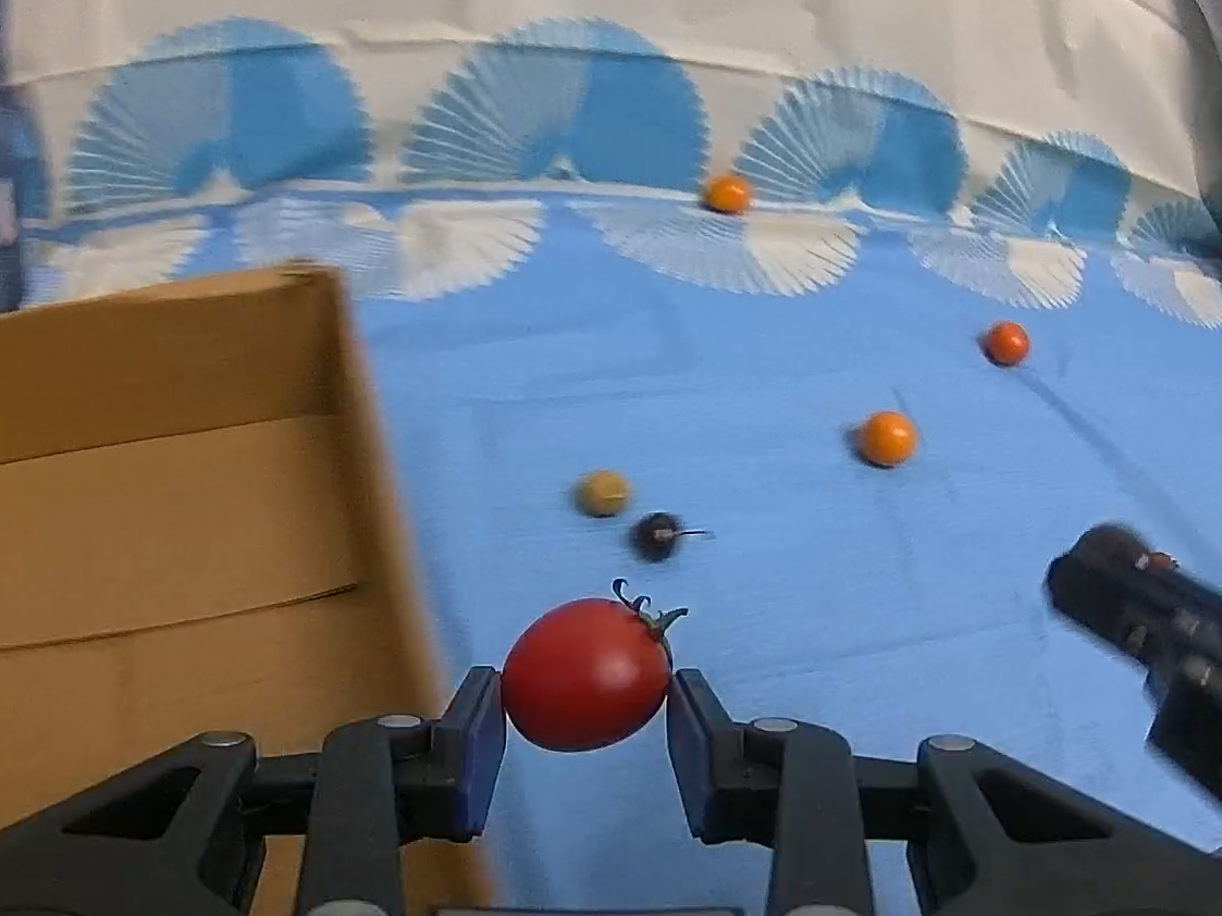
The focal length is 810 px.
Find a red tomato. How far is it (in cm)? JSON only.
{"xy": [588, 675], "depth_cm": 14.0}
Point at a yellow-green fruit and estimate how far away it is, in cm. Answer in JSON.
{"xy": [604, 492], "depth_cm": 45.0}
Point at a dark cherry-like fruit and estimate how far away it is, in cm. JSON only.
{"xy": [655, 535], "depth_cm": 43.8}
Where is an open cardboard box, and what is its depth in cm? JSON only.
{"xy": [68, 549], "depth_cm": 36.0}
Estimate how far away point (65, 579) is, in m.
0.348
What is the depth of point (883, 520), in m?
0.484
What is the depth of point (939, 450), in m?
0.532
